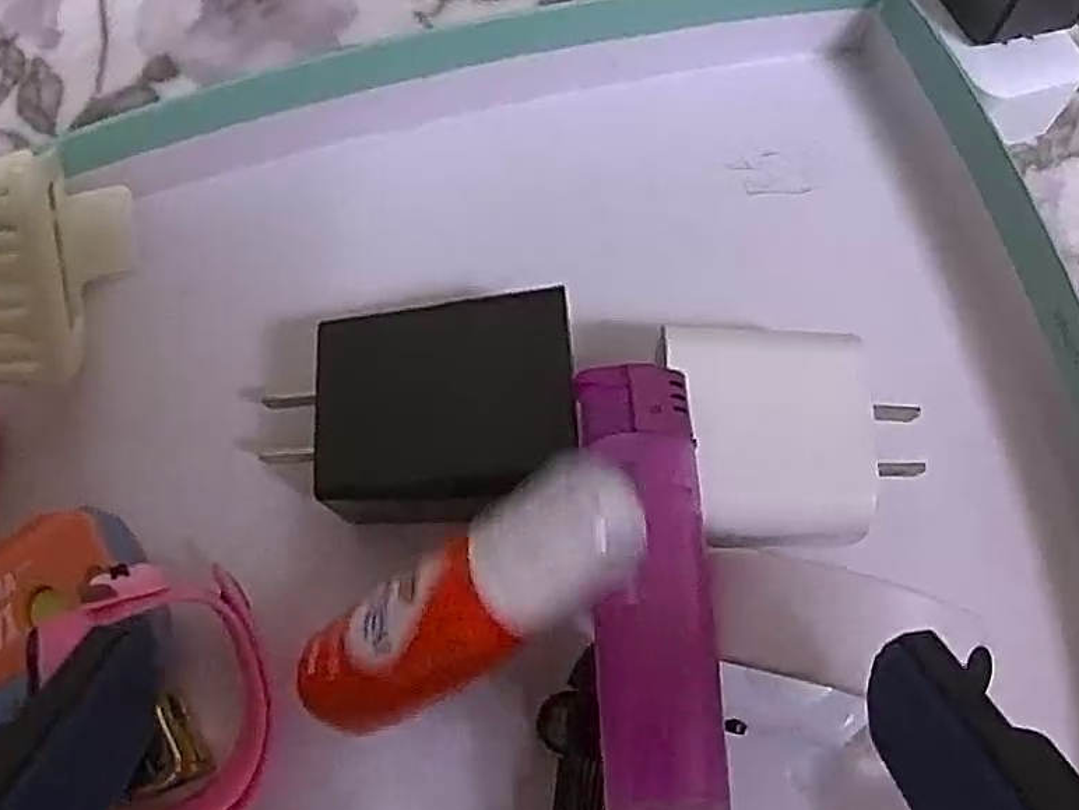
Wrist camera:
Prompt: If the robot picked up the white cap @ (562, 542) and set it down at the tray @ (772, 150), would the object move farther from the camera or closer to the camera? Answer in JSON.
Response: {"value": "farther"}

Prompt: In the wrist camera image, does the white cap @ (562, 542) need to be moved right or left to be at the tray @ (772, 150)? Answer in JSON.
Response: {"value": "right"}

Prompt: For reaching the white cap @ (562, 542), does the tray @ (772, 150) go up or down in the picture? Answer in JSON.
Response: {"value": "down"}

Prompt: Is the white cap @ (562, 542) under 5.7 centimeters across? Answer in JSON.
Response: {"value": true}

